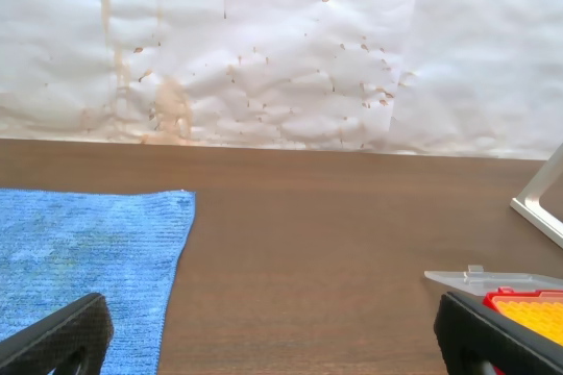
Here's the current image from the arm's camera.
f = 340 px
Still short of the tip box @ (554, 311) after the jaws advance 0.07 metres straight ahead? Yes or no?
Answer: Yes.
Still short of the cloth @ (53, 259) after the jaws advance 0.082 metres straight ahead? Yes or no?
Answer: Yes.
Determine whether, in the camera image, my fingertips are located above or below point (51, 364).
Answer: Above.
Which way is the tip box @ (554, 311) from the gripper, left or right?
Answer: Right.
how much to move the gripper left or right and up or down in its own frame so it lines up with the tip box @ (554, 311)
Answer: Right 8.8 inches / down 5.3 inches.
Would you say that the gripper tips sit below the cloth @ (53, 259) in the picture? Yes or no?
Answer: Yes.
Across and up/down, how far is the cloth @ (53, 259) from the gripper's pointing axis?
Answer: Left 8.9 inches / down 5.5 inches.
